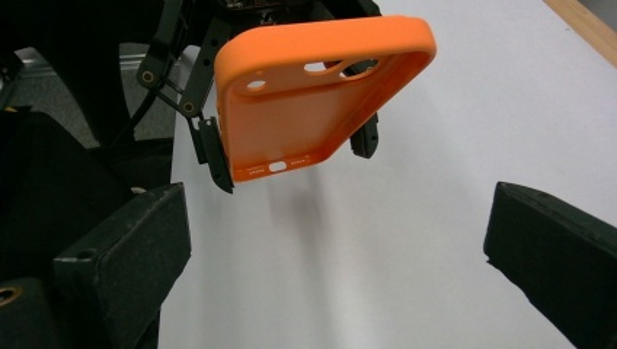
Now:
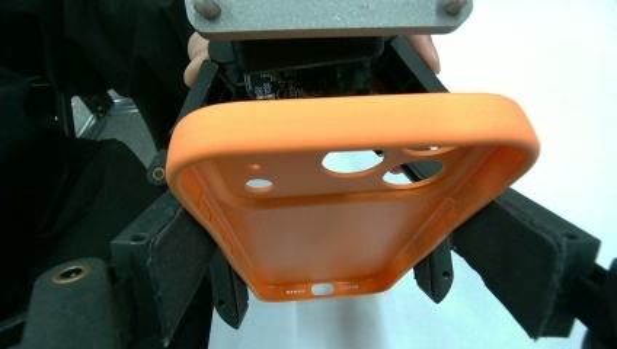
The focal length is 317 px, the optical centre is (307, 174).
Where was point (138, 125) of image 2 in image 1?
[59, 90]
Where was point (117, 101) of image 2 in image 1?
[27, 61]
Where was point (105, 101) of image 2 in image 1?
[12, 62]
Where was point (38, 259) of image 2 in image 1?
out of view
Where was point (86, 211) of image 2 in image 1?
[16, 189]
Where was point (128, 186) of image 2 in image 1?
[62, 162]
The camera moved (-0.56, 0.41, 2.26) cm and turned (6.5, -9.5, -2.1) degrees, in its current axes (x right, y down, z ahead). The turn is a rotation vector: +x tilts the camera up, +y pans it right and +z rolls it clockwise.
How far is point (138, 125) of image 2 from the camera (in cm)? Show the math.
In image 1: (59, 90)
Lens distortion: small
With the camera's turn undone = (59, 90) rotated by (-6.5, 9.5, 2.1) degrees = (141, 127)
Shift in x = 141 − 138 = 3 px, too small to triangulate
Estimated depth ≈ 131.6 cm
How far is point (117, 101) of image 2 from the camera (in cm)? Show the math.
In image 1: (27, 61)
Lens distortion: small
With the camera's turn undone = (27, 61) rotated by (-6.5, 9.5, 2.1) degrees = (119, 103)
Shift in x = 119 − 117 = 2 px, too small to triangulate
Estimated depth ≈ 144.6 cm
